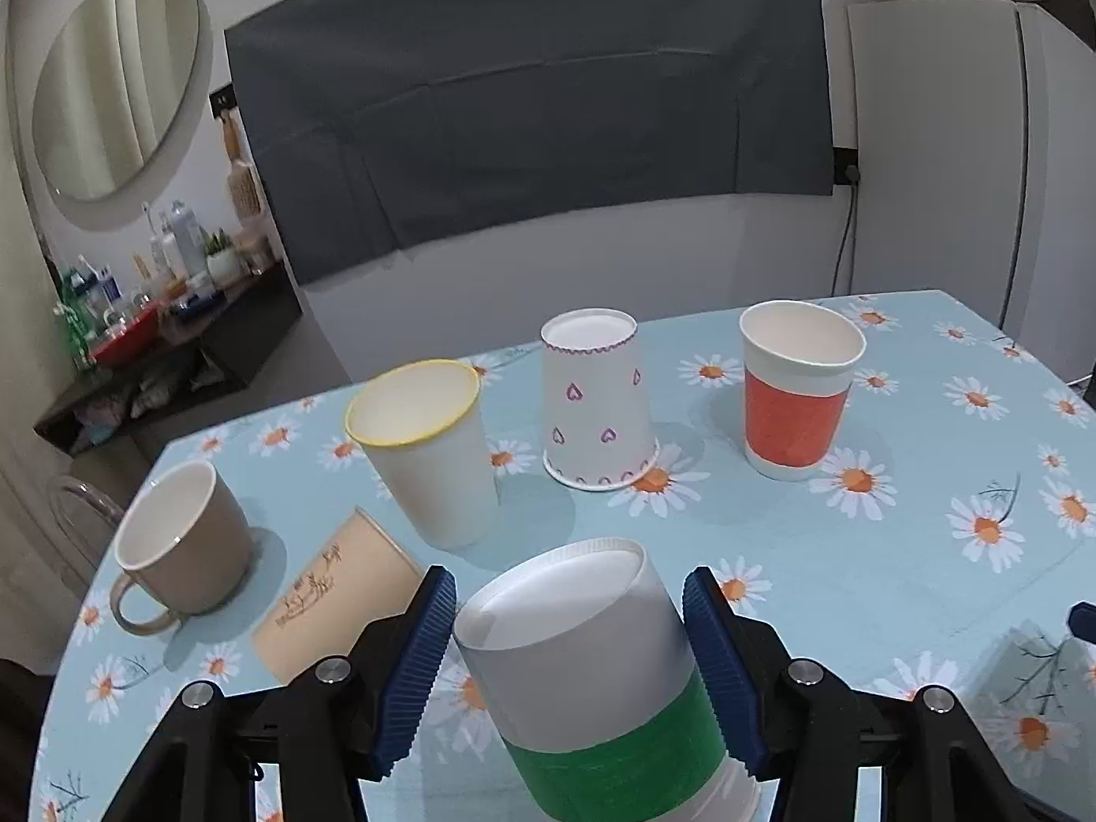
From the camera's view, would pushing the beige mug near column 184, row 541 on its right side make it slide toward the yellow-rimmed cup near column 447, row 463?
(1) yes (2) no
(2) no
Going to the beige mug after the brown cup near column 359, row 580, would the gripper head right or left?
(1) right (2) left
(2) left
